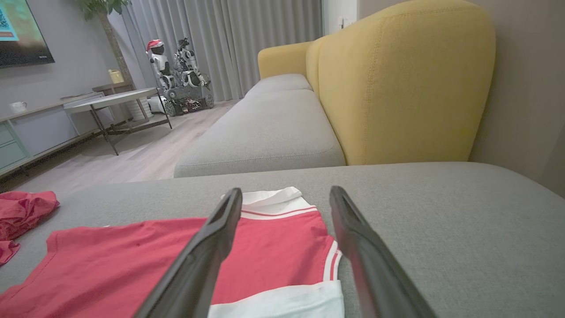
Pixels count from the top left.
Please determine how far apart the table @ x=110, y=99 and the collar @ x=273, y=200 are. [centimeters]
around 214.9 cm
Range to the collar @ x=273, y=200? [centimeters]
around 36.1 cm
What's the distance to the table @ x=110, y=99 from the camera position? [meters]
around 1.795 m
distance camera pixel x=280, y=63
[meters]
around 2.714 m
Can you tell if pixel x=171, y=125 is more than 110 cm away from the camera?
yes
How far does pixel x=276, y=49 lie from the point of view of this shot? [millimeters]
around 2700 mm
